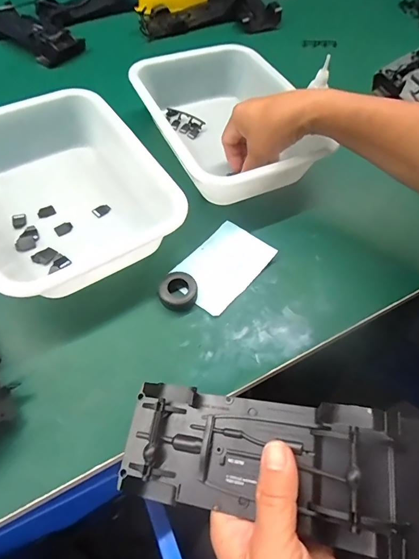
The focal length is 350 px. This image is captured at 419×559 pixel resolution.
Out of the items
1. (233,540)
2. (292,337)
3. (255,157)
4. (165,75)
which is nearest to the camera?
(233,540)

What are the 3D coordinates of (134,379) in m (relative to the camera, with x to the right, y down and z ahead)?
(-0.065, 0.086, 0.306)

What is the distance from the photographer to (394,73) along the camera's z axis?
475mm

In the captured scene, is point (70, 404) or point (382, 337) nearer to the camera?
point (70, 404)

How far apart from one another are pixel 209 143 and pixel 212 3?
1.352 ft

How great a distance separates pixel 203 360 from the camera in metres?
0.32

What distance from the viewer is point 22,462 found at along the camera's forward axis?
0.27 metres

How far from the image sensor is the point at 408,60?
1.589ft

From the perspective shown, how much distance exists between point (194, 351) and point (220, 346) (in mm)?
25

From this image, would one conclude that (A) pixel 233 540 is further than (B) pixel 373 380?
No

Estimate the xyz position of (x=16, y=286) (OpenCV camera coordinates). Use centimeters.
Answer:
(-15.4, 0.6, 28.2)

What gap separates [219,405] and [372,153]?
0.911 ft

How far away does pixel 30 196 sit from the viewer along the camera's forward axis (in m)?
0.41

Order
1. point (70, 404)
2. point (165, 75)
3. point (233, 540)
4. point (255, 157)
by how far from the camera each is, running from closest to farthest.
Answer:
point (233, 540) < point (70, 404) < point (255, 157) < point (165, 75)

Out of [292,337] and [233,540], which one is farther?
[292,337]

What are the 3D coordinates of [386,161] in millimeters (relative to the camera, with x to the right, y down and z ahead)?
(172, -114, 344)

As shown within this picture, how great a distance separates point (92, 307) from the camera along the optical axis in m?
0.34

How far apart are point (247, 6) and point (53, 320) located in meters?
0.69

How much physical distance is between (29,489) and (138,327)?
5.77 inches

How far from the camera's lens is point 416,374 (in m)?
0.84

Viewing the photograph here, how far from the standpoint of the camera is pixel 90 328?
32.8 centimetres

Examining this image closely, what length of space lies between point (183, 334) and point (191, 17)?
0.62 m

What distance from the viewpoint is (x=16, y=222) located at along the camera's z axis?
0.39m
